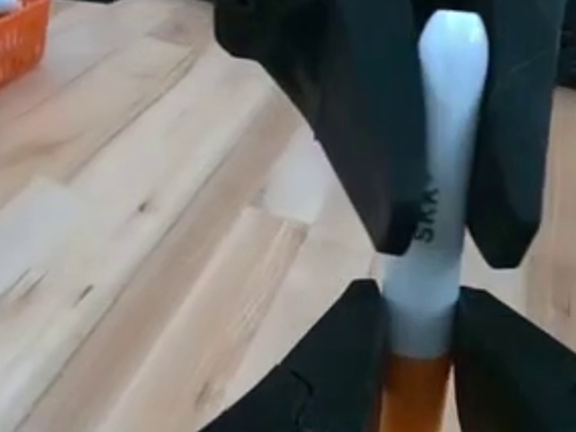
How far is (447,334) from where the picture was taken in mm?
97

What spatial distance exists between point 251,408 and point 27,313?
0.311 m

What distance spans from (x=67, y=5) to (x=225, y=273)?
39.4 centimetres

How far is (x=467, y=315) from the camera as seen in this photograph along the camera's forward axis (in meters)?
0.091

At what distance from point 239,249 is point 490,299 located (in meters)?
0.305

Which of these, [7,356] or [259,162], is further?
[259,162]

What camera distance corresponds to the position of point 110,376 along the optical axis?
322mm

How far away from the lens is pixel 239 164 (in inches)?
18.25

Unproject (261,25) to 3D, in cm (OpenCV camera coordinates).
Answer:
(-0.5, -3.8, 13.1)

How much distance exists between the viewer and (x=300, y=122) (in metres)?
0.515

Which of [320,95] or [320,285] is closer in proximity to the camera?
[320,95]

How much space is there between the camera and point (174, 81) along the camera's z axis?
0.549m

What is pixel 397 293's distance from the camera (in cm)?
9.5

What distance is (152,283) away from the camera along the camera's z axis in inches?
14.62

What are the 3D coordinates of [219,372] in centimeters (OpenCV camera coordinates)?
(-3.2, 7.6, 32.8)

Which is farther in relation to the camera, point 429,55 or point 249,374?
point 249,374

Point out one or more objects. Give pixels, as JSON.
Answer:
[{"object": "white-and-orange marker", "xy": [427, 217]}]
